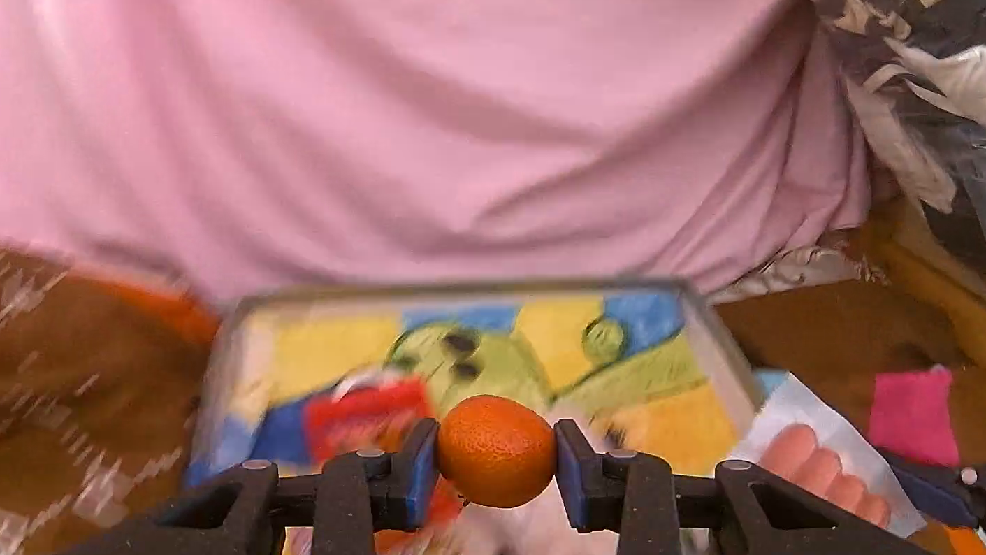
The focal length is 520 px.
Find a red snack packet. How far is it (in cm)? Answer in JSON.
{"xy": [366, 423], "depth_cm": 31.2}
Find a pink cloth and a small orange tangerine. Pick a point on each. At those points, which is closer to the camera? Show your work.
Pink cloth: pixel (422, 56), depth: about 32.6 cm
Small orange tangerine: pixel (495, 460), depth: about 12.9 cm
Compare the depths: 12.9 < 32.6
Answer: small orange tangerine
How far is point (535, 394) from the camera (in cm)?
34.9
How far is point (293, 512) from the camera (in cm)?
9.1
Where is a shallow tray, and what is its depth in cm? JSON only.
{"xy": [715, 333], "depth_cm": 37.1}
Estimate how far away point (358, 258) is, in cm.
37.7
